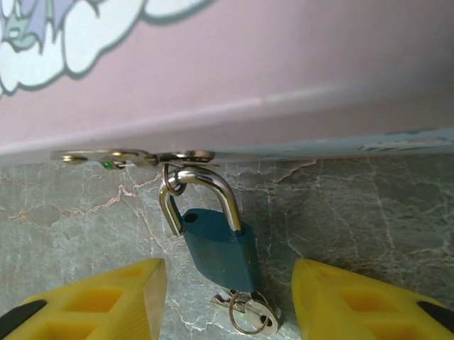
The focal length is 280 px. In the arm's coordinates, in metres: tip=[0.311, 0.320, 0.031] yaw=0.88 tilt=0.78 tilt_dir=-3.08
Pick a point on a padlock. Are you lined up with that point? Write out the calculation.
Padlock: pixel (216, 244)
Spot straight below the gripper: (231, 271)
Offset right in the picture ~ 0.001 m
Offset up in the picture ~ 0.010 m
Picture right, in the arm's axes = (cos(yaw), sin(yaw)) = (cos(0.88), sin(0.88)) = (0.637, 0.771)
Picture up, in the arm's axes = (-sin(yaw), cos(yaw)) = (-0.771, 0.637)
Move = offset right * picture right + offset up * picture up = 0.001 * (0.637, 0.771) + 0.010 * (-0.771, 0.637) = (-0.007, 0.007) m
New position = tip + move = (0.311, 0.320) + (-0.007, 0.007) = (0.304, 0.327) m
Length of the move = sqrt((-0.007)**2 + 0.007**2) = 0.010 m
Lined up (within 0.02 m)? 0.010 < 0.02, so yes
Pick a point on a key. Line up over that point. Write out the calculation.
Key: pixel (250, 312)
Spot straight below the gripper: (231, 271)
Offset right in the picture ~ -0.001 m
Offset up in the picture ~ -0.019 m
Picture right, in the arm's axes = (cos(yaw), sin(yaw)) = (cos(0.88), sin(0.88)) = (0.637, 0.771)
Picture up, in the arm's axes = (-sin(yaw), cos(yaw)) = (-0.771, 0.637)
Move = offset right * picture right + offset up * picture up = -0.001 * (0.637, 0.771) + (-0.019) * (-0.771, 0.637) = (0.014, -0.013) m
New position = tip + move = (0.311, 0.320) + (0.014, -0.013) = (0.325, 0.307) m
Length of the move = sqrt(0.014**2 + (-0.013)**2) = 0.019 m
Lined up already (within 0.02 m)? 0.019 < 0.02, so yes
